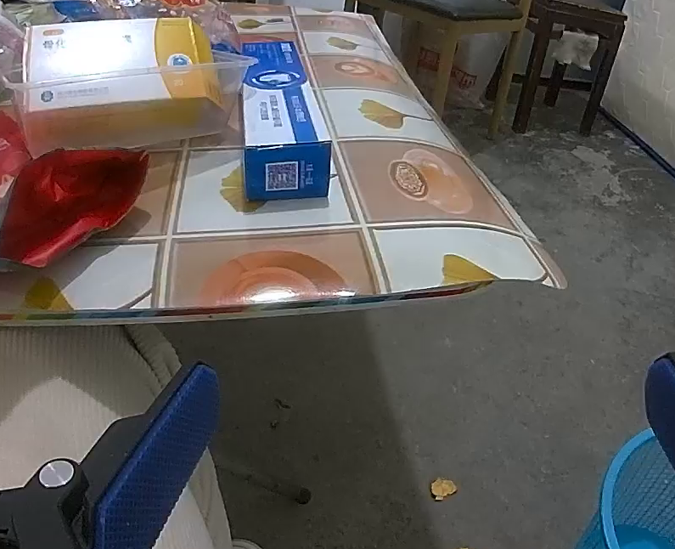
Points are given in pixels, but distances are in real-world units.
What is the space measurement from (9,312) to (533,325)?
84.2 cm

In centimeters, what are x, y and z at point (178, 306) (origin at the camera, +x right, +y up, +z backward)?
(-6.8, -1.4, -21.8)

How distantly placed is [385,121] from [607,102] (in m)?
1.699

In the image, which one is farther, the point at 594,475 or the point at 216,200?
the point at 594,475

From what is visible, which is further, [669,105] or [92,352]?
[669,105]

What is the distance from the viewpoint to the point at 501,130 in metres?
1.504

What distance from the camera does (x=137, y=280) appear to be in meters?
0.227

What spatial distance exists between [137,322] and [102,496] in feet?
0.508

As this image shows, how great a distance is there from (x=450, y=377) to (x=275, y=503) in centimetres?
33.4

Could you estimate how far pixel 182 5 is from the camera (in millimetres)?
351

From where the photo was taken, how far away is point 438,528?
59.5cm

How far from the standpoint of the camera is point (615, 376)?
0.786 m

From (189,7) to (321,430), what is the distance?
550 millimetres

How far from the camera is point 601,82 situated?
1.423 metres

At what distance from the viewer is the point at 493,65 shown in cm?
152.6

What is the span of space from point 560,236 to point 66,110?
3.469 ft

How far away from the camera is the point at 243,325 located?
848 millimetres

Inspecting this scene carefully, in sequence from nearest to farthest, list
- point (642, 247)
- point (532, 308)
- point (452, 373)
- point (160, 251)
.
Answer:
point (160, 251)
point (452, 373)
point (532, 308)
point (642, 247)

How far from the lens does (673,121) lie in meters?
1.350

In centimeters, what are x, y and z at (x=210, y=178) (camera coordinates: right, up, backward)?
(-7.4, 5.4, -29.5)

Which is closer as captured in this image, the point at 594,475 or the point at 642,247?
the point at 594,475

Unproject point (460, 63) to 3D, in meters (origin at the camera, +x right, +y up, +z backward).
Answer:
(0.374, 0.660, -1.511)

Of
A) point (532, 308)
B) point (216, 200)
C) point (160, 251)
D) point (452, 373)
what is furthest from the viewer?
point (532, 308)
